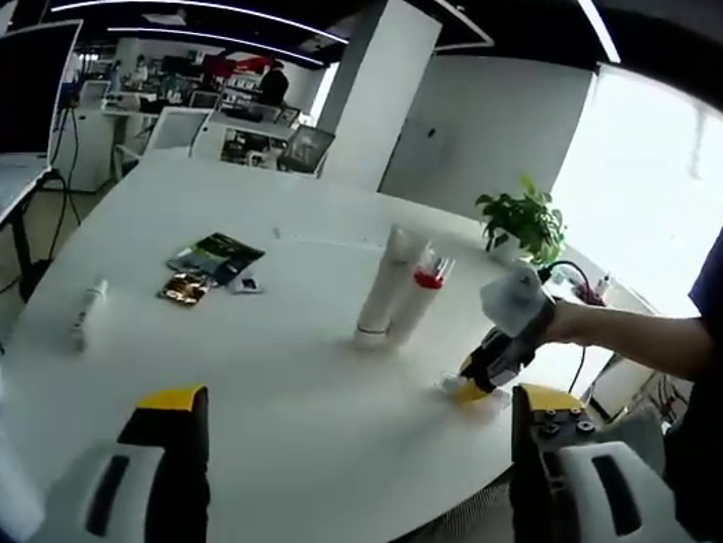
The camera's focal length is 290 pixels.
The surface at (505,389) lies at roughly 41.3 centimetres from the camera.
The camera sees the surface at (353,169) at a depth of 301.0 centimetres.
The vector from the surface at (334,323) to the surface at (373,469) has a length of 23.0 centimetres.
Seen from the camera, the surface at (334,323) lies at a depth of 43.3 centimetres.
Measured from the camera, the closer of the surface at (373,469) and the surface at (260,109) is the surface at (373,469).
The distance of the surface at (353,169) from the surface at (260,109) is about 145.9 centimetres.
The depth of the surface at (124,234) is 40.0 centimetres.
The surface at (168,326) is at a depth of 30.1 centimetres.
